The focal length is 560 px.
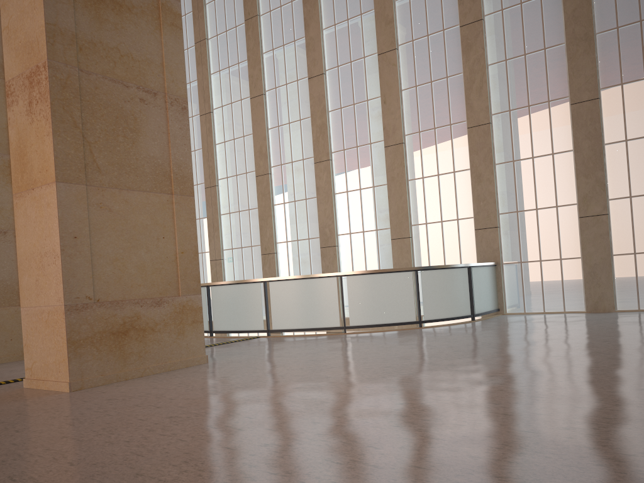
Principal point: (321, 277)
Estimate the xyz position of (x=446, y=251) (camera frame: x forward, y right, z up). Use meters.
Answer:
(19.89, 4.44, 0.96)

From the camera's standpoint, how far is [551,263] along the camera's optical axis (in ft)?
58.5

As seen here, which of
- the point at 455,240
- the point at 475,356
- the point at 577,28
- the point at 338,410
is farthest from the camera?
the point at 455,240

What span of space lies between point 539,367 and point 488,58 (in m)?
13.7

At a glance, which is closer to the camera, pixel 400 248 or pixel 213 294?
pixel 213 294

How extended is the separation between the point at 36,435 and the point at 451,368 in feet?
19.5

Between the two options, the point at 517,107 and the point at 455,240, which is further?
the point at 455,240

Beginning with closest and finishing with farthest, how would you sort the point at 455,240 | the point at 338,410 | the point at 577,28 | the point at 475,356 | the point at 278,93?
the point at 338,410, the point at 475,356, the point at 577,28, the point at 455,240, the point at 278,93

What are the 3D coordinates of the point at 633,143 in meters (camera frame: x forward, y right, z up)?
(16.35, 9.16, 3.96)

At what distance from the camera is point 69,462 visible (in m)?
5.25

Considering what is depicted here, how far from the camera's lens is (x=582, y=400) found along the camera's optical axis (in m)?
6.19

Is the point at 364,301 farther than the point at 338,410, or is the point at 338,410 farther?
the point at 364,301

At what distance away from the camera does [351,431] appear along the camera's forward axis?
5638 mm

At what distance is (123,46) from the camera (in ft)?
34.8

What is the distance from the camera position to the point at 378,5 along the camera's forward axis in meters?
20.9

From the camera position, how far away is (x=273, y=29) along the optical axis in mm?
24147

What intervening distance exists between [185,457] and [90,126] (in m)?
7.09

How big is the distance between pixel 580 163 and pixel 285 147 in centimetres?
1196

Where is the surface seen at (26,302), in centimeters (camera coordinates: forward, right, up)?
(1003, -533, -44)

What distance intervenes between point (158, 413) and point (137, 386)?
8.07 feet

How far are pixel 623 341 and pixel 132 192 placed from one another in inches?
383

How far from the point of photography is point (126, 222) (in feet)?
34.1

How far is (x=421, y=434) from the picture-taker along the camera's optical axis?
5348 mm
